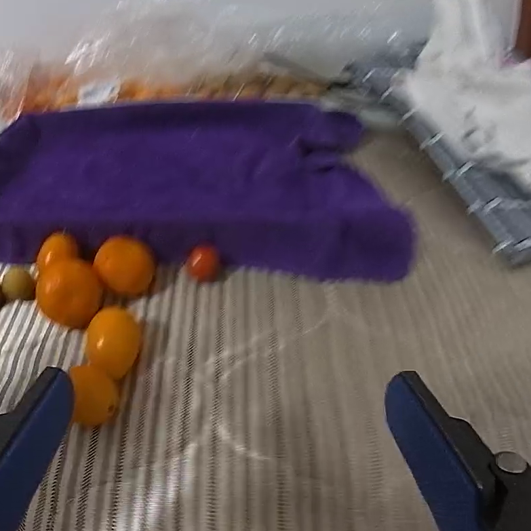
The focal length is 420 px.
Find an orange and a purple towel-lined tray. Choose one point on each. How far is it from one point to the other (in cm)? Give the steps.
Orange: pixel (68, 291), depth ≈ 23.4 cm
Purple towel-lined tray: pixel (256, 181), depth ≈ 35.4 cm
Offset in the image plane ≈ 14.6 cm
Depth offset = 35.4 - 23.4 = 12.0 cm
Distance = sqrt(offset in the image plane^2 + depth offset^2) = sqrt(14.6^2 + 12.0^2) = 18.9 cm
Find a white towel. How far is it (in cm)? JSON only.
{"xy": [489, 104], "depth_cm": 30.7}
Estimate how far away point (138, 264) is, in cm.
25.9
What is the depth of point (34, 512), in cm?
16.3
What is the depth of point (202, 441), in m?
0.196
